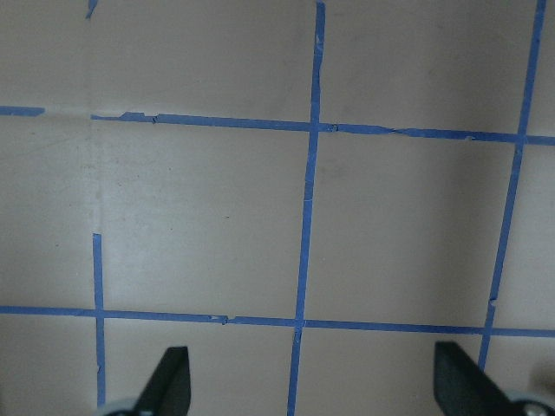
[INFO] measured depth of the spot at pixel [536, 42] (cm): 44.3
[INFO] the spot at pixel [125, 79] distance to camera (cm): 44.5
[INFO] the spot at pixel [47, 137] camera distance (cm): 45.6
[INFO] the spot at pixel [134, 142] depth estimate (cm): 45.8
[INFO] sensor-to-spot at pixel [311, 217] distance (cm): 47.8
[INFO] lens-to-spot at pixel [247, 184] distance (cm): 46.9
[INFO] line length the spot at pixel [311, 217] to the spot at pixel [536, 42] (cm): 31.6
[INFO] camera range to the spot at pixel [415, 344] (cm): 51.1
